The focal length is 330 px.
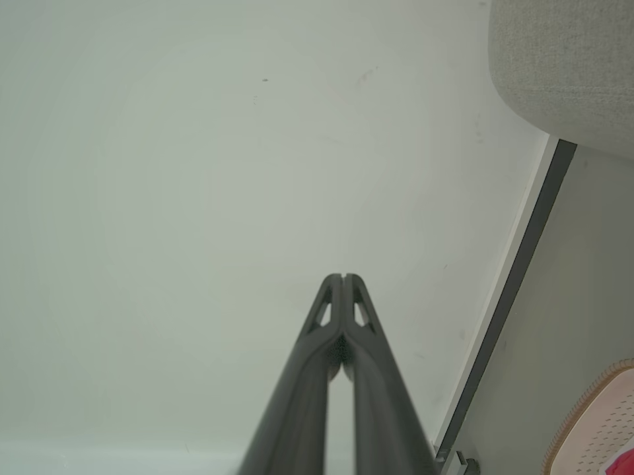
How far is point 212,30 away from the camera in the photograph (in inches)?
21.26

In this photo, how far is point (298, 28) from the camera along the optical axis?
53.3 cm

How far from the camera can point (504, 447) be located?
0.72 metres

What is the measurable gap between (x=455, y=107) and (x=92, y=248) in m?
0.76

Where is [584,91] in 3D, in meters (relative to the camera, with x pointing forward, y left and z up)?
(0.210, -0.184, 0.102)

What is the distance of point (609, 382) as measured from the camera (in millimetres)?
338

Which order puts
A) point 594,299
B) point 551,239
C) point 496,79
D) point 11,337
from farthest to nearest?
point 11,337 > point 551,239 > point 594,299 > point 496,79

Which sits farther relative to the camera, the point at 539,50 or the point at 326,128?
the point at 326,128

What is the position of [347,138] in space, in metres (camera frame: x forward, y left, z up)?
(0.599, -0.057, 0.180)

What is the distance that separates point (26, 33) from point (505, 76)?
0.69 metres

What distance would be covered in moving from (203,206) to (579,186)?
0.73 meters

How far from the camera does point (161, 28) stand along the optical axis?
1.773 feet

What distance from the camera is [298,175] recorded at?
2.075 ft

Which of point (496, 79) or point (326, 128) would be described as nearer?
point (496, 79)

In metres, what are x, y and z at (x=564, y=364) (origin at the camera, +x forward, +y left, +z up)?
(0.568, -0.486, -0.248)

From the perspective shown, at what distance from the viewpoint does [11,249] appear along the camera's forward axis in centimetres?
69.6

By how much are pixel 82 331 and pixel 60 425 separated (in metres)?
0.40

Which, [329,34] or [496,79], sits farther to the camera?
[329,34]

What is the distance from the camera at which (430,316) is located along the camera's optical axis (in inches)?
30.07

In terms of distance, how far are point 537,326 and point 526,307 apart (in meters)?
0.06

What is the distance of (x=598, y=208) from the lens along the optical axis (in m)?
0.53

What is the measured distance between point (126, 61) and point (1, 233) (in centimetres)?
43.9

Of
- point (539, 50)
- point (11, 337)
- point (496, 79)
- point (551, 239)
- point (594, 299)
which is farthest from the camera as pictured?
point (11, 337)
